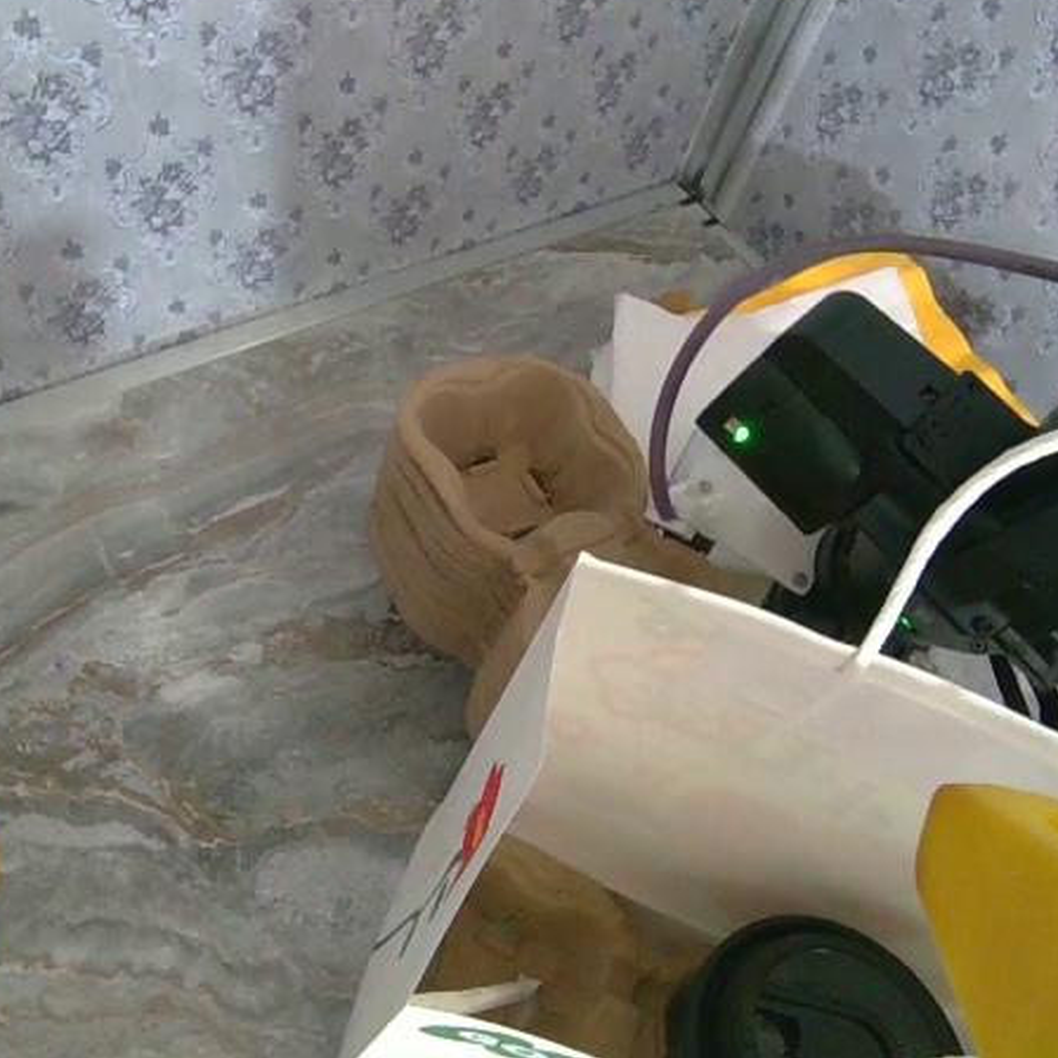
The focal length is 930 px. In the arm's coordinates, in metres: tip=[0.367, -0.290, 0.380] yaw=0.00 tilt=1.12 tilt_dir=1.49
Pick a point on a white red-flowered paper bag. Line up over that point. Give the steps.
White red-flowered paper bag: pixel (709, 742)
Spot straight below the gripper: below the image
Error right in the image ≈ 0.106 m
Error up in the image ≈ 0.084 m
Image right, in the arm's axes = (cos(yaw), sin(yaw)) = (cos(0.00), sin(0.00)) = (1.000, 0.000)
Image up, in the arm's axes = (-sin(yaw), cos(yaw)) = (0.000, 1.000)
Move = error right × image right + error up × image up = 0.106 × (1.000, 0.000) + 0.084 × (0.000, 1.000) = (0.106, 0.084) m
Goal = tip + move = (0.367, -0.290) + (0.106, 0.084) = (0.473, -0.206) m
Distance to move = √(0.106² + 0.084²) = 0.135 m
Lined up already (within 0.02 m)? 0.135 ≥ 0.02, so no
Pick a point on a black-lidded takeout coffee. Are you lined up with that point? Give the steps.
Black-lidded takeout coffee: pixel (818, 1000)
Spot straight below the gripper: below the image
Error right in the image ≈ 0.157 m
Error up in the image ≈ 0.025 m
Image right, in the arm's axes = (cos(yaw), sin(yaw)) = (cos(0.00), sin(0.00)) = (1.000, 0.000)
Image up, in the arm's axes = (-sin(yaw), cos(yaw)) = (0.000, 1.000)
Move = error right × image right + error up × image up = 0.157 × (1.000, 0.000) + 0.025 × (0.000, 1.000) = (0.157, 0.025) m
Goal = tip + move = (0.367, -0.290) + (0.157, 0.025) = (0.524, -0.265) m
Distance to move = √(0.157² + 0.025²) = 0.159 m
Lined up (within 0.02 m)? 0.159 ≥ 0.02, so no
